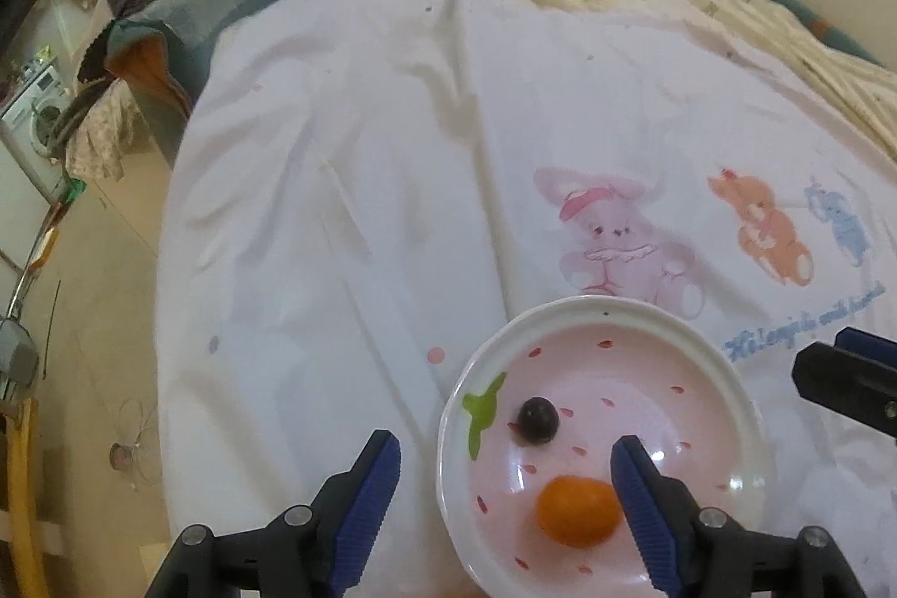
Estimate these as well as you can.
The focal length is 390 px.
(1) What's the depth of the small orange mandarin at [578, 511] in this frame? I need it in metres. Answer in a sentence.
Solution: The small orange mandarin at [578, 511] sits 0.168 metres from the camera.
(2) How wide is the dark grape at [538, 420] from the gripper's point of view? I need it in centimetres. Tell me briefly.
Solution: The dark grape at [538, 420] has a width of 2.5 centimetres.
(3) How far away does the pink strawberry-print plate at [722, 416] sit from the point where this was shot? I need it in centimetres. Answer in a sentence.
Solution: The pink strawberry-print plate at [722, 416] appears at a camera distance of 22.0 centimetres.
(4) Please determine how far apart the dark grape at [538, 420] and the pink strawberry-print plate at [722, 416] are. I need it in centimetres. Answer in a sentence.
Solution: Measured point to point, the dark grape at [538, 420] and the pink strawberry-print plate at [722, 416] are 12.4 centimetres apart.
